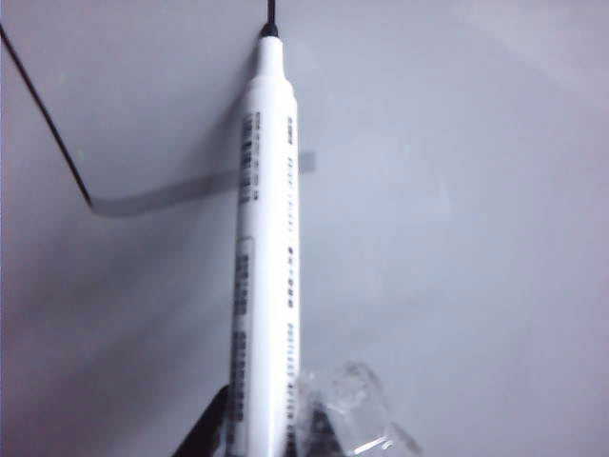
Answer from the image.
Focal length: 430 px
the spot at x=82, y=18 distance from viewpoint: 12.6cm
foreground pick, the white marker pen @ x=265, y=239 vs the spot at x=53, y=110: the white marker pen @ x=265, y=239
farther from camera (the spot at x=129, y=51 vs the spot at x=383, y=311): the spot at x=383, y=311
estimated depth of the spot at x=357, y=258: 17.2cm
